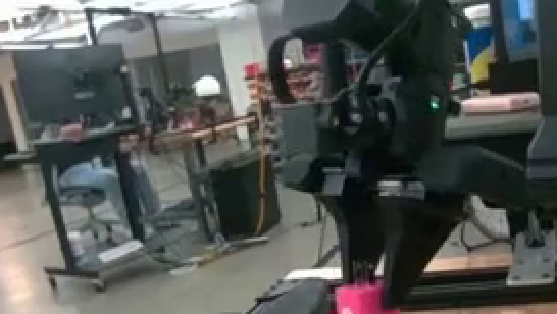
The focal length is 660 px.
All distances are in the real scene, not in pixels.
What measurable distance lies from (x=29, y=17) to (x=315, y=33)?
5.417 metres

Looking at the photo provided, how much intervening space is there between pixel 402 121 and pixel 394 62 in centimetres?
3.8

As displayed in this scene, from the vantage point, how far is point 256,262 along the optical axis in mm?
3953

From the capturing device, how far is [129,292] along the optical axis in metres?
3.852

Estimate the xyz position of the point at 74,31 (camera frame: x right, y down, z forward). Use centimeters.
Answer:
(-149.7, -93.9, 542.6)

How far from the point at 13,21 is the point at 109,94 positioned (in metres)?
1.646

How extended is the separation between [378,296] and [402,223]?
52 millimetres

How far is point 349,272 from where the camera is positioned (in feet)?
1.443

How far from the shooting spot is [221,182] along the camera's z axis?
450.1 centimetres

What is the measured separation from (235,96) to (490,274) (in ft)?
14.889

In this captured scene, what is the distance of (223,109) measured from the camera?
5.087 m

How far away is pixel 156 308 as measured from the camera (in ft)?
11.535

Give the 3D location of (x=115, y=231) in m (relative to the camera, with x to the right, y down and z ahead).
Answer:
(-1.018, 0.486, 4.498)

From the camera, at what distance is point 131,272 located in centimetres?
427.2

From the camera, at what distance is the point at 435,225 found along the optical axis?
1.346 feet

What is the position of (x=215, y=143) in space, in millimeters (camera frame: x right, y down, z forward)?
(-439, -92, 5091)

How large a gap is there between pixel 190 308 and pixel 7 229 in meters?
2.884

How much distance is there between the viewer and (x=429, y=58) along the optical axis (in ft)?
1.367
